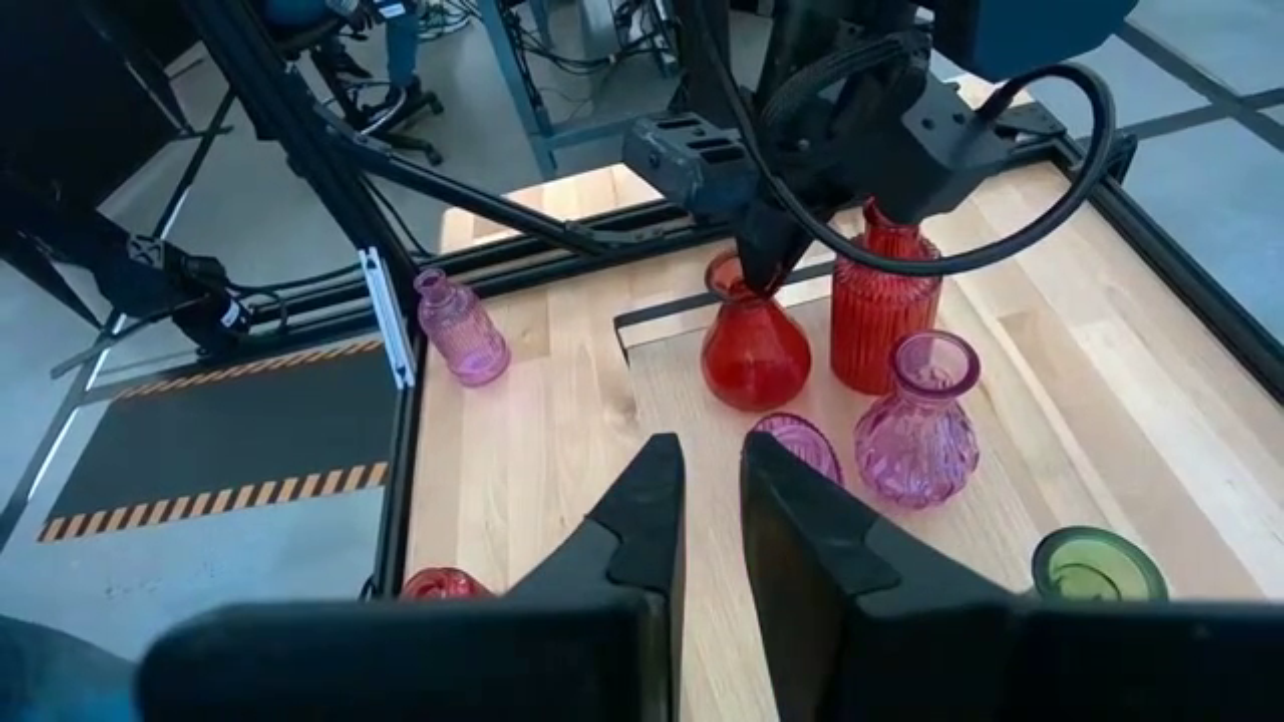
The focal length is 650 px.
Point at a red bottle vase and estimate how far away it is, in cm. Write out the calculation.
Pixel: (755, 353)
Endpoints: (703, 372), (780, 305)
Size in the image = √((780 − 703)² + (372 − 305)²) = 102 px
Physical size ≈ 6.7 cm
Distance from the camera = focal length × physical size ÷ size in the image = 650 × 6.7 ÷ 102 = 42.7 cm
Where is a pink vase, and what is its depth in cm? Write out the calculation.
Pixel: (915, 440)
Endpoints: (861, 420), (968, 420)
Size in the image = 968 − 861 = 107 px
Physical size ≈ 5.1 cm
Distance from the camera = focal length × physical size ÷ size in the image = 650 × 5.1 ÷ 107 = 31.0 cm
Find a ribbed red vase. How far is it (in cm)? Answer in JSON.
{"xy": [879, 301], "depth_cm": 35.2}
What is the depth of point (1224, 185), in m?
1.74
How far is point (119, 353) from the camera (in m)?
2.17
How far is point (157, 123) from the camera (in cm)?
292.8
